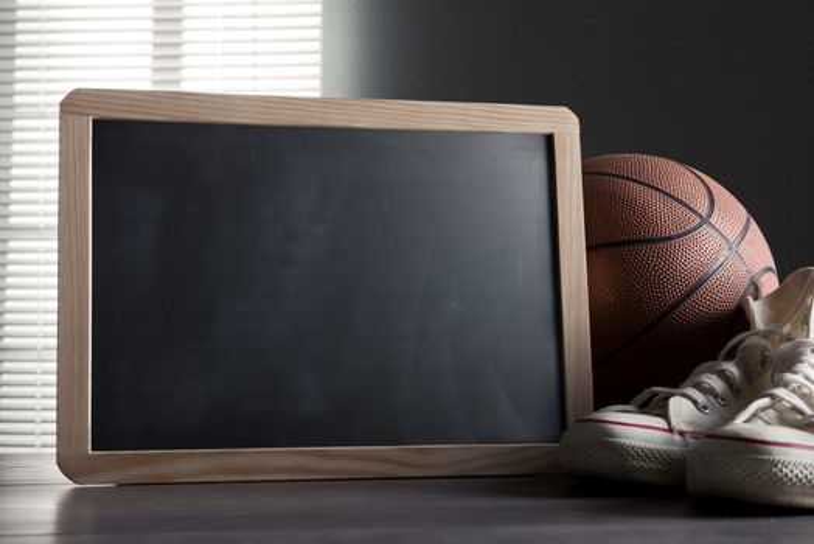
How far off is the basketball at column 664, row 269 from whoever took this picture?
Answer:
about 1.32 metres
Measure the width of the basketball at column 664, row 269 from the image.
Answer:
about 0.20 metres
